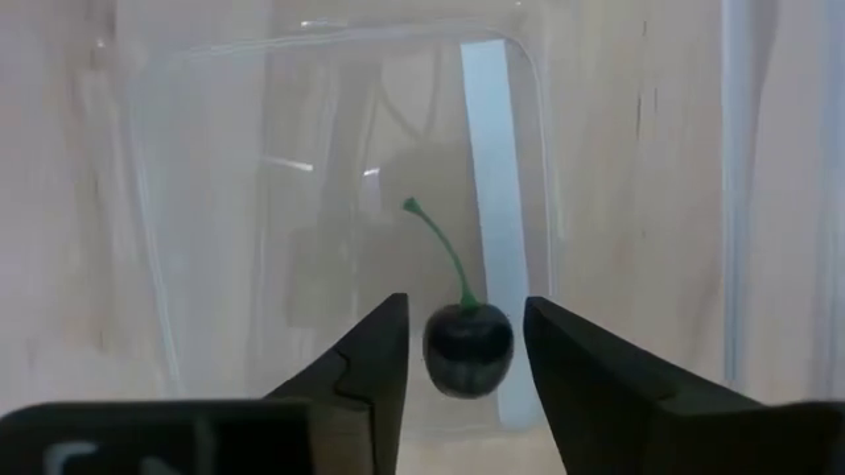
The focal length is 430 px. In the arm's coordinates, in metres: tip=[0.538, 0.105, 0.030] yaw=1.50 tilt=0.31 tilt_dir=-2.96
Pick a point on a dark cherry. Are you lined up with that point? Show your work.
Dark cherry: pixel (468, 338)
Spot straight below the gripper: (463, 314)
Error right in the picture ≈ 0.000 m
Error up in the picture ≈ -0.005 m
Picture right, in the arm's axes = (cos(yaw), sin(yaw)) = (cos(1.50), sin(1.50)) = (0.071, 0.997)
Picture up, in the arm's axes = (-sin(yaw), cos(yaw)) = (-0.997, 0.071)
Move = error right × picture right + error up × picture up = 0.000 × (0.071, 0.997) + (-0.005) × (-0.997, 0.071) = (0.005, 0.000) m
Goal = tip + move = (0.538, 0.105) + (0.005, 0.000) = (0.543, 0.105) m
Length of the move = √(0.005² + 0.000²) = 0.005 m
Lined up (within 0.02 m)? 0.005 < 0.02, so yes
